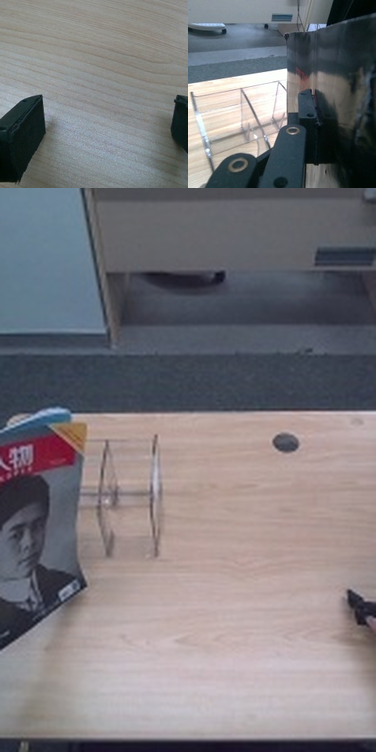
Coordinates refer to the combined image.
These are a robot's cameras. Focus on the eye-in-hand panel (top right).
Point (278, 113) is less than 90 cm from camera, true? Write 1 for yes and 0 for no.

1

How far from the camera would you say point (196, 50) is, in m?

About 1.669 m.

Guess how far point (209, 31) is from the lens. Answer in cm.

That's 196.2 cm.

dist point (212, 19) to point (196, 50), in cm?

I'd say 38.7 cm.

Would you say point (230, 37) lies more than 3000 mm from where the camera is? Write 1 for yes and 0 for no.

0

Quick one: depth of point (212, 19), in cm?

142.2 cm, roughly.

